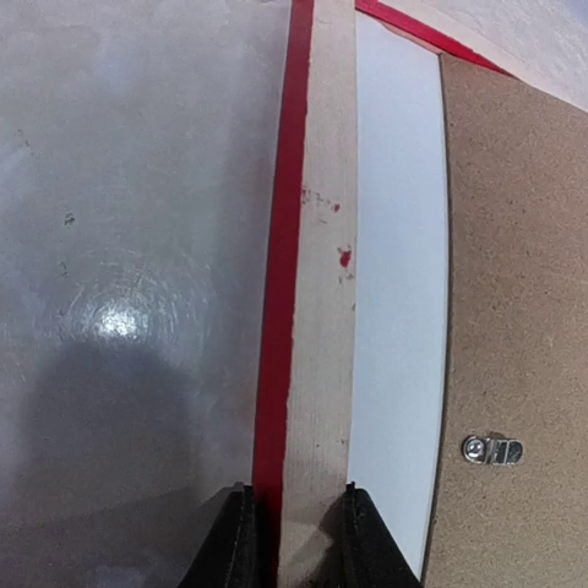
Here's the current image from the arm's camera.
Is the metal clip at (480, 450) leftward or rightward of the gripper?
right
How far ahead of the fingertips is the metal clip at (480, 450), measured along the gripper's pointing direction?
0.8 inches
